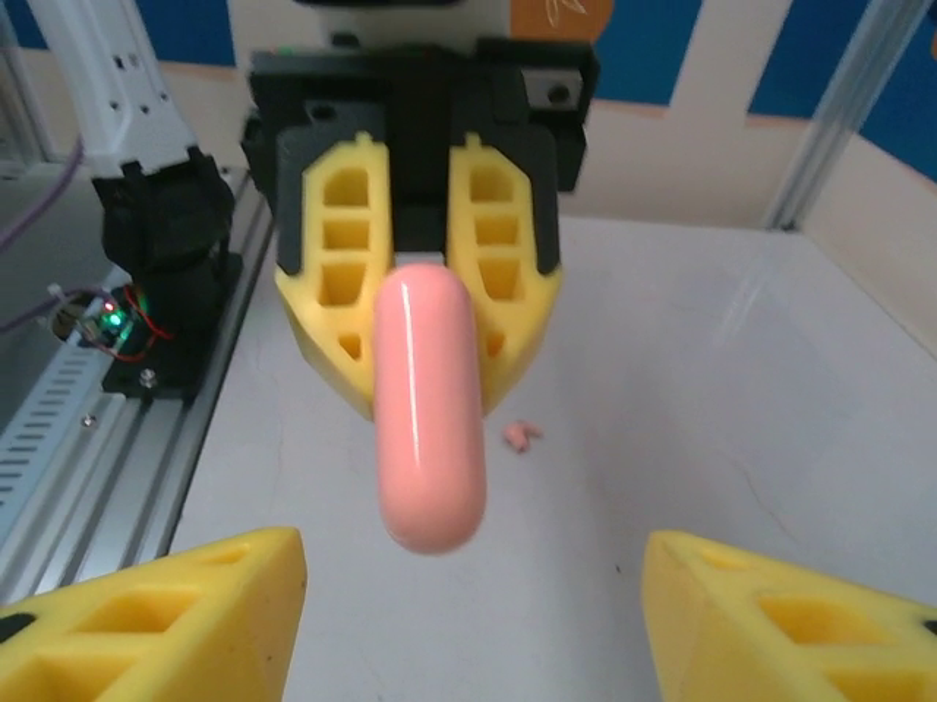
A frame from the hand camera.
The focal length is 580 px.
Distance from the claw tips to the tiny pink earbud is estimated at 34.9cm.
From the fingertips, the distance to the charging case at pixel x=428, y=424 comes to 2.3cm.
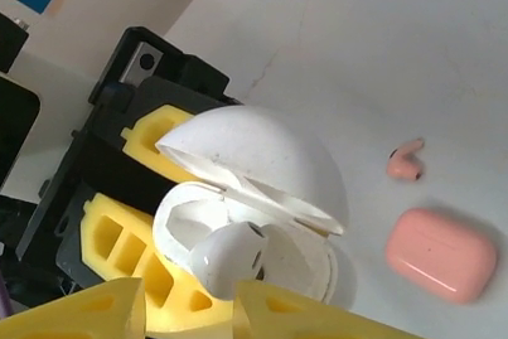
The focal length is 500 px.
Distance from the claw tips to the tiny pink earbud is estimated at 28.9cm.
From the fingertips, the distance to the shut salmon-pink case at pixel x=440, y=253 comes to 25.2cm.
